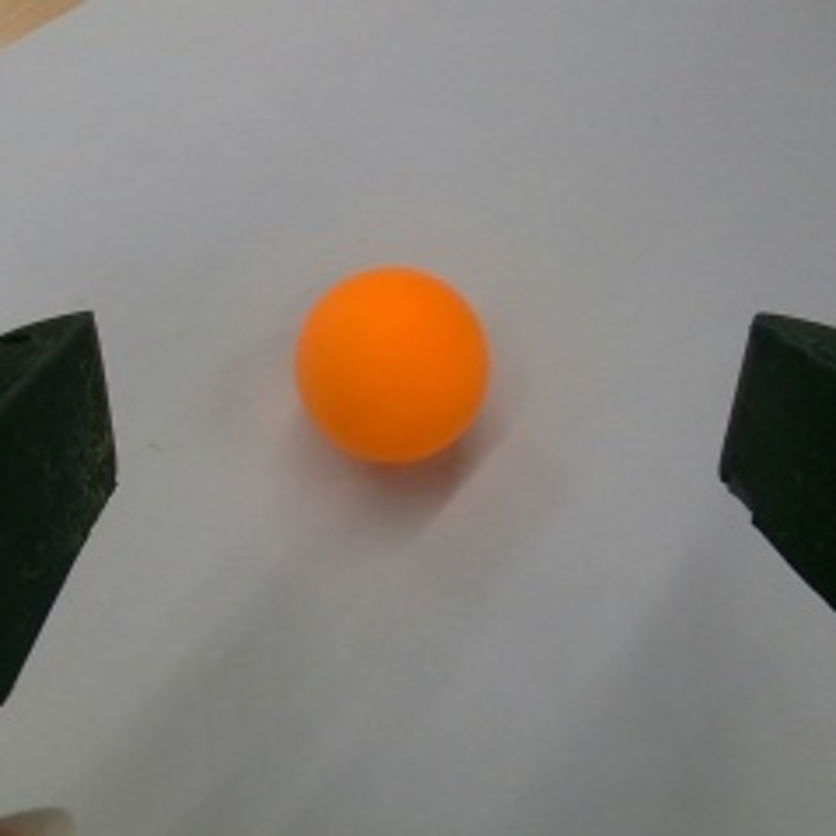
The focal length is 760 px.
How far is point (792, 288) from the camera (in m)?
0.195
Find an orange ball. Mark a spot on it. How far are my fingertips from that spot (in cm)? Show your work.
Where the fingertips would meet: pixel (403, 387), depth ≈ 10.8 cm
Orange ball: pixel (393, 355), depth ≈ 14.0 cm
Ahead = object depth − fingertip depth = 14.0 − 10.8 = 3.2 cm
Right of the fingertips ≈ 0.0 cm
Down from the fingertips ≈ -0.7 cm
Total distance = √(ahead² + right² + down²) = √(3.2² + 0.0² + (-0.7)²) = 3.3 cm
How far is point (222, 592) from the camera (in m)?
0.154
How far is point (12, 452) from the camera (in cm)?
8.0
